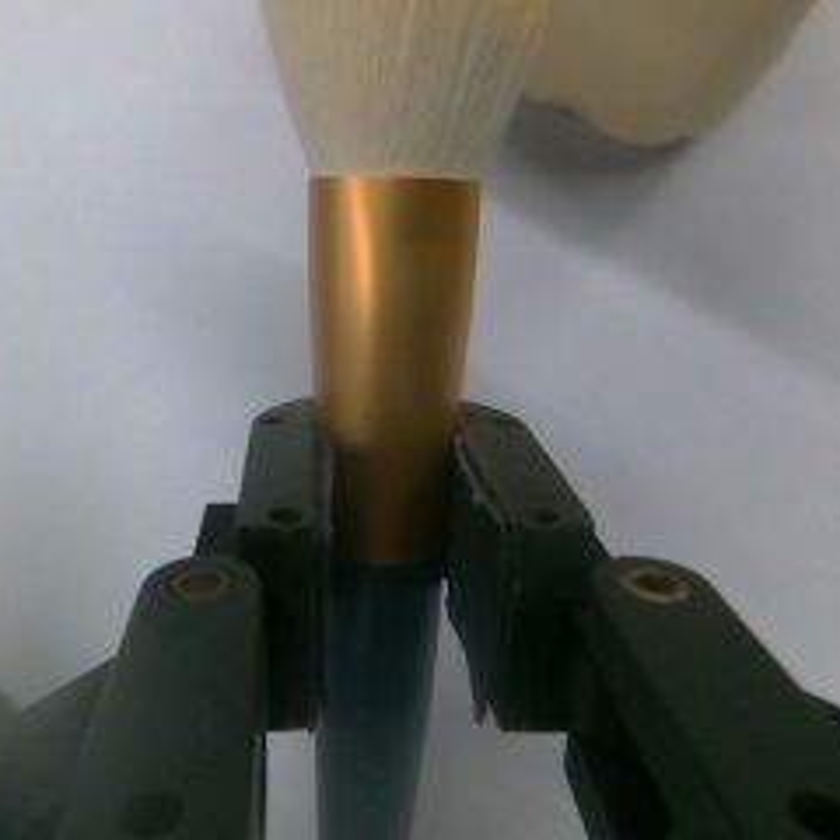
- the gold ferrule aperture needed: 1.6 cm
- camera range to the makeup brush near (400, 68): 7.0 cm
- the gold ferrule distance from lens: 7.4 cm
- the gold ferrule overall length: 4.3 cm
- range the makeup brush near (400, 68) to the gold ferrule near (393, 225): 1.4 cm
